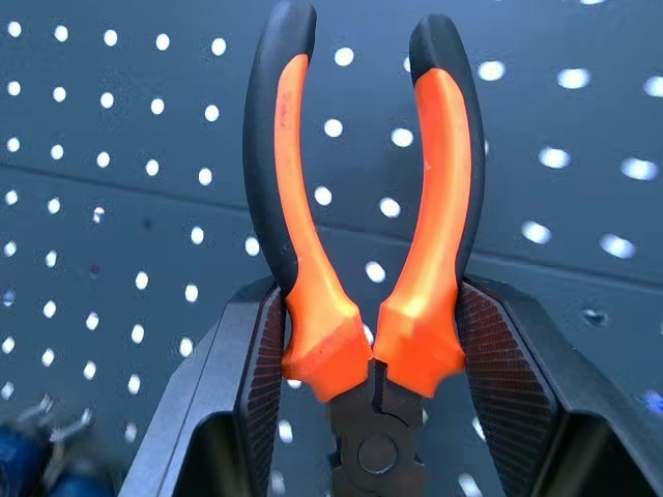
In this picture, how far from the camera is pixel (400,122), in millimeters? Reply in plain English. In this image, the depth of pixel (400,122) is roughly 141 mm.
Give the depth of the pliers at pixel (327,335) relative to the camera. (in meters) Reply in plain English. In this image, the depth of the pliers at pixel (327,335) is roughly 0.083 m.
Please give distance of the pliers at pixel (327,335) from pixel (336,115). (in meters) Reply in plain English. The distance separating the pliers at pixel (327,335) and pixel (336,115) is roughly 0.091 m.
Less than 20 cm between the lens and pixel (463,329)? yes
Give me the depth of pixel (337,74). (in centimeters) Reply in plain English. From the viewpoint of this photo, pixel (337,74) is 14.6 cm away.
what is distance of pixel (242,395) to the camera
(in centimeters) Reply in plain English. Seen from the camera, pixel (242,395) lies at a depth of 6.3 cm.
